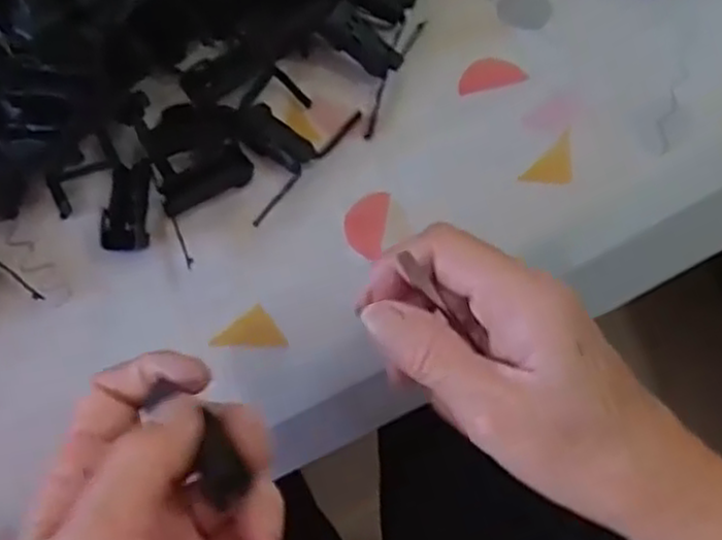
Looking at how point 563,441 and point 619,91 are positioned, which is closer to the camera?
point 563,441

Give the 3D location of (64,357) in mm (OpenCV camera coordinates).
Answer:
(-137, 40, 351)

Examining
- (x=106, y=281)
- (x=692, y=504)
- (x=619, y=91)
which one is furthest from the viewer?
(x=619, y=91)

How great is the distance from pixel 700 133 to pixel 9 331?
358 millimetres

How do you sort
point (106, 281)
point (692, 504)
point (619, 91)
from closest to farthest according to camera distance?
point (692, 504) → point (106, 281) → point (619, 91)

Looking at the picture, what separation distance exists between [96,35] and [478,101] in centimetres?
19.5

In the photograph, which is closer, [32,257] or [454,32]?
[32,257]

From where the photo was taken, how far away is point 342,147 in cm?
39.5

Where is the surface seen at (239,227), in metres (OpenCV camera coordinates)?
(-0.060, -0.021, 0.376)

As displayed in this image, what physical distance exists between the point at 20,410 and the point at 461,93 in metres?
0.270

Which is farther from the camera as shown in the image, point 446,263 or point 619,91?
point 619,91

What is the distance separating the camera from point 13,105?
355 millimetres

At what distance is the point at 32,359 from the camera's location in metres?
0.350

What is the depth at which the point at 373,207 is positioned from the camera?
1.254 ft

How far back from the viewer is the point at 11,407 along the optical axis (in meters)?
0.341

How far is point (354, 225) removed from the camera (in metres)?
0.379

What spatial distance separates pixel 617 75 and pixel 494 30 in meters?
0.073

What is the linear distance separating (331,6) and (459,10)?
82mm

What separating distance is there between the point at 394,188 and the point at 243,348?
0.112m

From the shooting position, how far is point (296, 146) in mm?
386

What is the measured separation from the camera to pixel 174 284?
367 millimetres

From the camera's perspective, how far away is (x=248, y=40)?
0.396 metres

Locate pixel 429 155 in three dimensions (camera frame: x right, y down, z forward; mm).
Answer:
(36, -60, 395)
